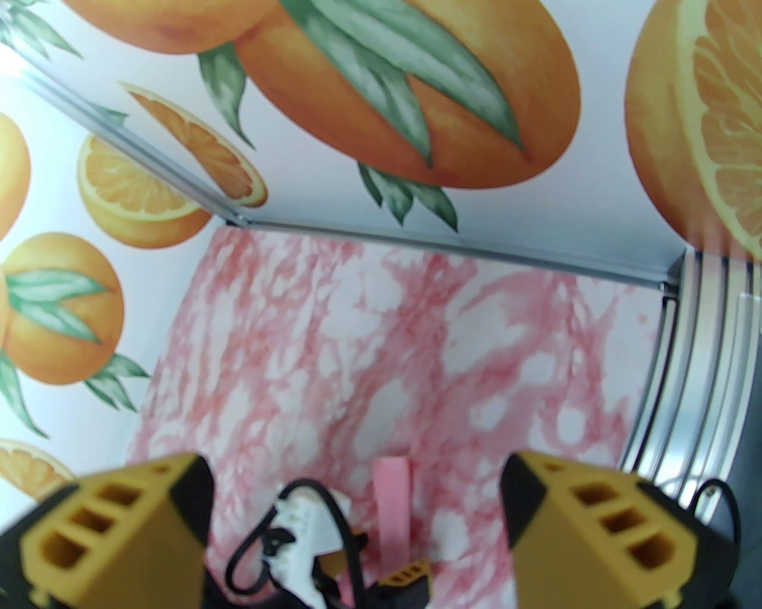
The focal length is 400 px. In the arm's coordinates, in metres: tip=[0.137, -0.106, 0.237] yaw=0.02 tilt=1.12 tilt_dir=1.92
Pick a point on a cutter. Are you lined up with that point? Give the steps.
Cutter: pixel (392, 499)
Where the gripper would land if it went straight down: (531, 478)
Offset right in the picture ≈ -0.127 m
Offset up in the picture ≈ -0.004 m
Picture right, in the arm's axes = (cos(yaw), sin(yaw)) = (cos(0.02), sin(0.02)) = (1.000, 0.020)
Picture up, in the arm's axes = (-sin(yaw), cos(yaw)) = (-0.020, 1.000)
Move = offset right * picture right + offset up * picture up = -0.127 * (1.000, 0.020) + (-0.004) * (-0.020, 1.000) = (-0.127, -0.007) m
New position = tip + move = (0.137, -0.106) + (-0.127, -0.007) = (0.010, -0.113) m
Distance to move = sqrt((-0.127)^2 + (-0.007)^2) = 0.127 m
Lined up (within 0.02 m)? 0.127 >= 0.02, so no
